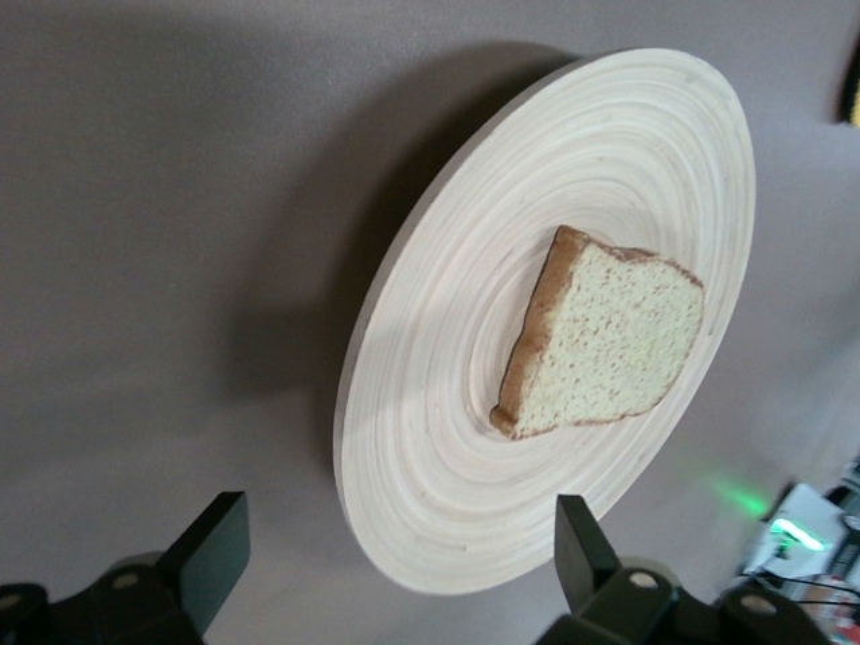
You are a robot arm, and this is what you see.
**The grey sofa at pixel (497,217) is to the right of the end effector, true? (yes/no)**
This image doesn't seem to have a grey sofa in it.

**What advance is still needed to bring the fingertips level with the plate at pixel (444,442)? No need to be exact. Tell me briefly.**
11 cm forward.

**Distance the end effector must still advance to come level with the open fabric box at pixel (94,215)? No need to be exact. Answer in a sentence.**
I'd need a view that shows the open fabric box, and this one doesn't.

